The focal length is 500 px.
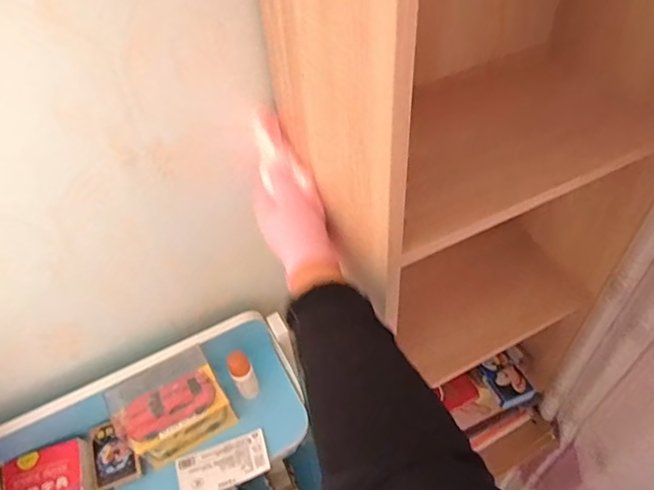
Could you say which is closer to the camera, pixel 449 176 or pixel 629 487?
pixel 449 176

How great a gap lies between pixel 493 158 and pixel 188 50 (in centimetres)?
31.7

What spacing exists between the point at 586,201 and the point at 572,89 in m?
0.203

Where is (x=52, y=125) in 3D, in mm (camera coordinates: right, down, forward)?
(-249, -109, 465)

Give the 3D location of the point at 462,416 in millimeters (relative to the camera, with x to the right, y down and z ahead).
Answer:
(270, 340, 978)

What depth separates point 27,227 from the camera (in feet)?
1.713

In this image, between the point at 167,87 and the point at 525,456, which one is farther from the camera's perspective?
the point at 525,456

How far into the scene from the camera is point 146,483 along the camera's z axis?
694 mm

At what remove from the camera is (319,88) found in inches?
16.16

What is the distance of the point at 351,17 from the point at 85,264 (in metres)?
0.437

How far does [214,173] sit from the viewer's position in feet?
1.933

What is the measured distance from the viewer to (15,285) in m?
0.564

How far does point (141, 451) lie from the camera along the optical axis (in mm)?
666

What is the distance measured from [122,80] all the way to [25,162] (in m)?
0.118

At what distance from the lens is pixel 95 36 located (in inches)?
16.74

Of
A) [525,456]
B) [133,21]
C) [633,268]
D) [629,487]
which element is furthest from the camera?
[525,456]

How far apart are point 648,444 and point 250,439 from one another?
59.3 cm

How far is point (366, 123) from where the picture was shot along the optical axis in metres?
0.356

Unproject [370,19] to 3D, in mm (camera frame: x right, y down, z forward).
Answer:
(26, -132, 291)

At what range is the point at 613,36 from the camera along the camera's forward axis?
59.5 cm

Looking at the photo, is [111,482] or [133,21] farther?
[111,482]

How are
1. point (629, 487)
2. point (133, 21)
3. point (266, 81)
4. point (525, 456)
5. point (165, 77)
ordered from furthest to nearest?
point (525, 456)
point (629, 487)
point (266, 81)
point (165, 77)
point (133, 21)

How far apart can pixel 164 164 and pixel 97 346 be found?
29.0cm
